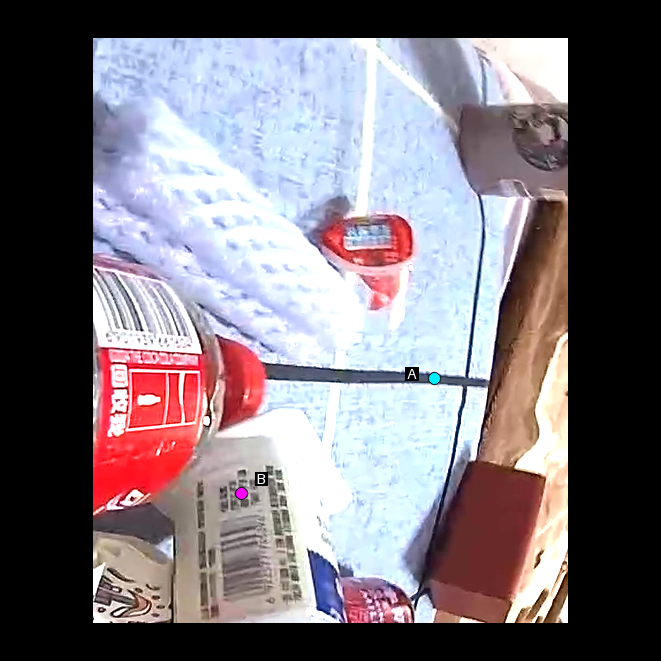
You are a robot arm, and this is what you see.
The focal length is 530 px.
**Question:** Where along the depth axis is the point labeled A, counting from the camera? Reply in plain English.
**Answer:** The point labeled A lies at roughly 32.6 centimetres from the camera.

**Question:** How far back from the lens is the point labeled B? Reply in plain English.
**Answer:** The camera depth at the point labeled B is 14.1 centimetres.

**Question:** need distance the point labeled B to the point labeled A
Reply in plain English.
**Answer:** In the real scene, the point labeled B and the point labeled A are separated by 20.6 centimetres, point to point.

